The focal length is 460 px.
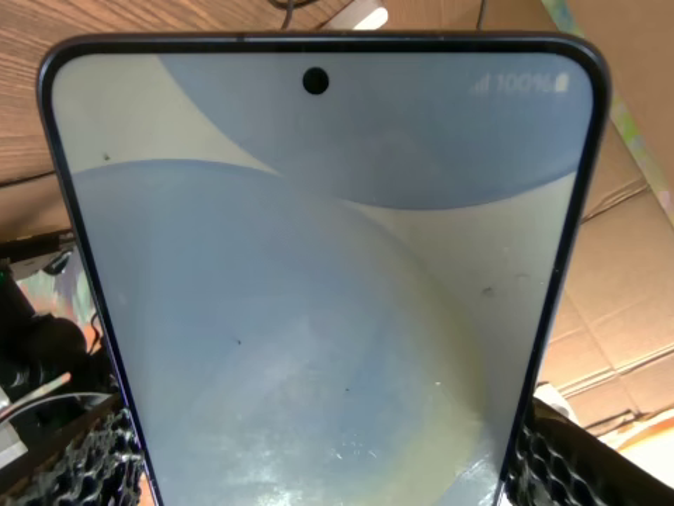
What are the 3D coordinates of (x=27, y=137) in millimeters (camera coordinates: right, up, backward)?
(-242, 91, -352)

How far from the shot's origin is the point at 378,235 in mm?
66

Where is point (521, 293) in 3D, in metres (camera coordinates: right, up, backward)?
(0.028, -0.006, -0.069)

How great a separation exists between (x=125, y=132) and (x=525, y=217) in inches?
2.18

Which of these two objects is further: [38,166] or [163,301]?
[38,166]

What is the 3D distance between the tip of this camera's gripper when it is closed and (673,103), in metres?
0.811

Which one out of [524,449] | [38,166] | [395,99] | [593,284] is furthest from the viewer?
[593,284]

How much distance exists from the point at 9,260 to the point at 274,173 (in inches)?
22.30

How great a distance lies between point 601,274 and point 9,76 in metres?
0.953

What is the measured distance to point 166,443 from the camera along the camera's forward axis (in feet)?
0.290

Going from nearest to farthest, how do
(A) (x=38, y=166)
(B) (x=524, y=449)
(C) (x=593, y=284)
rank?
(B) (x=524, y=449) → (A) (x=38, y=166) → (C) (x=593, y=284)

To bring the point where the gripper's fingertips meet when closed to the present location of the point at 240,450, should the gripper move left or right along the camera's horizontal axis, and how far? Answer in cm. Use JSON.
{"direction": "left", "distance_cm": 1.7}

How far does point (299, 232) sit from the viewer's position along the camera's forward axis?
0.217ft

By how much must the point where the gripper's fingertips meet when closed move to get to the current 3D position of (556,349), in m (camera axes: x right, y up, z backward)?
(0.451, -0.163, -0.838)

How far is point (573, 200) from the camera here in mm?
62

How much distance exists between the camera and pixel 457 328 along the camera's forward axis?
0.239ft

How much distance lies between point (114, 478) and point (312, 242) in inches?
2.23

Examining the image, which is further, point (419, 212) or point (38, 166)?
point (38, 166)

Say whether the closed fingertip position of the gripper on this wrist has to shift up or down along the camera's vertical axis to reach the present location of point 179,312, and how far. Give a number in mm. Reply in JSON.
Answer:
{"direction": "up", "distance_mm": 24}

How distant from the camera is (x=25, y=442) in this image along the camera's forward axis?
0.475m

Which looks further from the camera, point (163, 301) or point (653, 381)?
point (653, 381)

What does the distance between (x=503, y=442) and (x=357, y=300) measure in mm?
42

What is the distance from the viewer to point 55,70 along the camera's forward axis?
0.057m

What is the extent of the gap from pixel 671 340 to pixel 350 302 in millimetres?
1057

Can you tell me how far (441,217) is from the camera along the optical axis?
0.064 metres

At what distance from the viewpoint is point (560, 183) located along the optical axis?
0.061 meters

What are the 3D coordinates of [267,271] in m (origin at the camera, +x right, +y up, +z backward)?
(-0.011, -0.003, -0.069)
